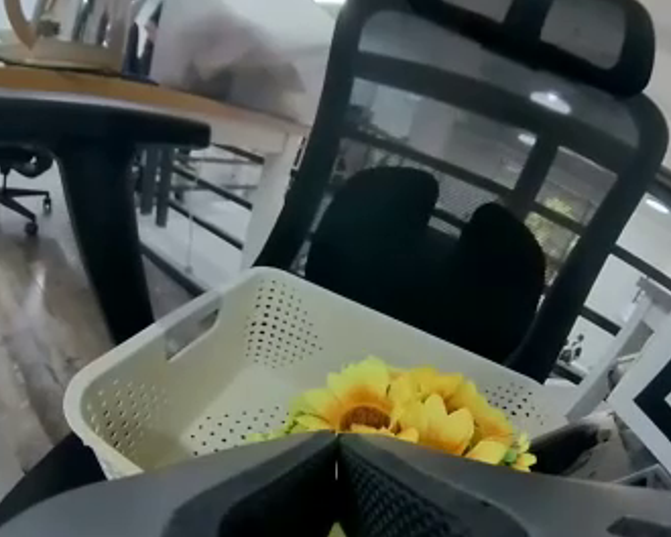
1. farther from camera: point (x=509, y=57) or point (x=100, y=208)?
point (x=509, y=57)
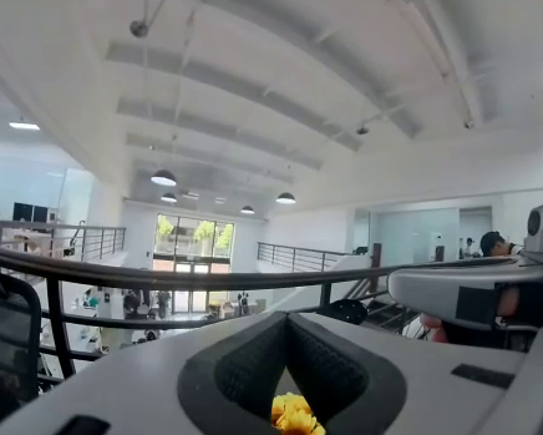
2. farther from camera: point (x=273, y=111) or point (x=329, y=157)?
point (x=329, y=157)
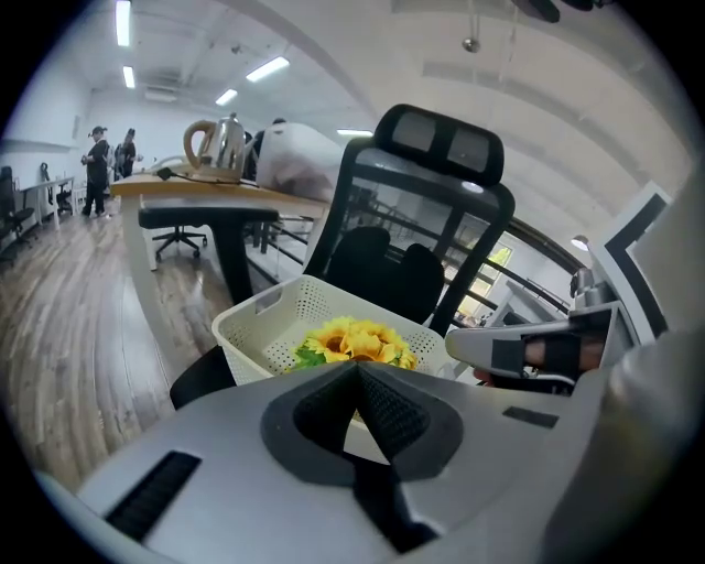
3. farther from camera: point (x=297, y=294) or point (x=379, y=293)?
point (x=379, y=293)
